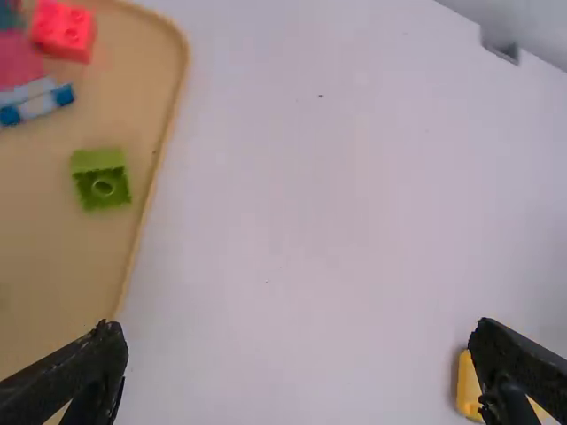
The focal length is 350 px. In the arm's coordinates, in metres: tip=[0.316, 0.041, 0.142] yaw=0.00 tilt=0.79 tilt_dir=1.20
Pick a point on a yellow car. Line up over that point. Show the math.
Yellow car: pixel (469, 385)
Spot straight below the gripper: (211, 321)
Gap right in the picture ≈ 0.225 m
Gap up in the picture ≈ -0.057 m
Picture right, in the arm's axes = (cos(yaw), sin(yaw)) = (cos(0.00), sin(0.00)) = (1.000, 0.000)
Picture up, in the arm's axes = (-sin(yaw), cos(yaw)) = (0.000, 1.000)
Move = gap right × picture right + gap up × picture up = 0.225 × (1.000, 0.000) + (-0.057) × (0.000, 1.000) = (0.225, -0.057) m
Target = tip + move = (0.316, 0.041) + (0.225, -0.057) = (0.541, -0.016) m
Distance to move = √(0.225² + (-0.057)²) = 0.232 m
Lined up before moving (within 0.02 m)? 0.232 ≥ 0.02, so no
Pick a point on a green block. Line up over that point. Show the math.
Green block: pixel (100, 181)
Spot straight below the gripper: (211, 321)
Gap right in the picture ≈ -0.080 m
Gap up in the picture ≈ 0.089 m
Picture right, in the arm's axes = (cos(yaw), sin(yaw)) = (cos(0.00), sin(0.00)) = (1.000, 0.000)
Picture up, in the arm's axes = (-sin(yaw), cos(yaw)) = (0.000, 1.000)
Move = gap right × picture right + gap up × picture up = -0.080 × (1.000, 0.000) + 0.089 × (0.000, 1.000) = (-0.080, 0.089) m
Target = tip + move = (0.316, 0.041) + (-0.080, 0.089) = (0.236, 0.130) m
Distance to move = √((-0.080)² + 0.089²) = 0.120 m
Lined up before moving (within 0.02 m)? 0.120 ≥ 0.02, so no
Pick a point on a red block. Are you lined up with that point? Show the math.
Red block: pixel (64, 29)
Spot straight below the gripper: (211, 321)
Gap right in the picture ≈ -0.116 m
Gap up in the picture ≈ 0.196 m
Picture right, in the arm's axes = (cos(yaw), sin(yaw)) = (cos(0.00), sin(0.00)) = (1.000, 0.000)
Picture up, in the arm's axes = (-sin(yaw), cos(yaw)) = (0.000, 1.000)
Move = gap right × picture right + gap up × picture up = -0.116 × (1.000, 0.000) + 0.196 × (0.000, 1.000) = (-0.116, 0.196) m
Target = tip + move = (0.316, 0.041) + (-0.116, 0.196) = (0.200, 0.237) m
Distance to move = √((-0.116)² + 0.196²) = 0.228 m
Lined up (within 0.02 m)? 0.228 ≥ 0.02, so no
